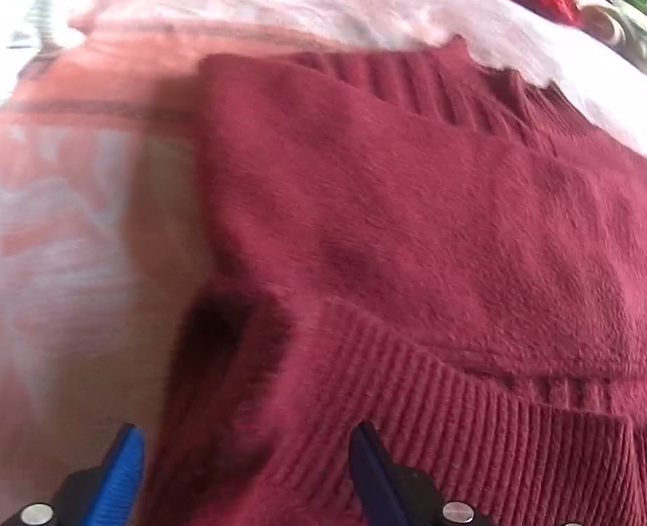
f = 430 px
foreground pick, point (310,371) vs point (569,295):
Point (310,371)
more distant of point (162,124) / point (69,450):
Point (162,124)
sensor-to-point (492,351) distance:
0.18 m
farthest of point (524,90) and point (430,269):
Point (524,90)
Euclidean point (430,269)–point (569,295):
0.08 m
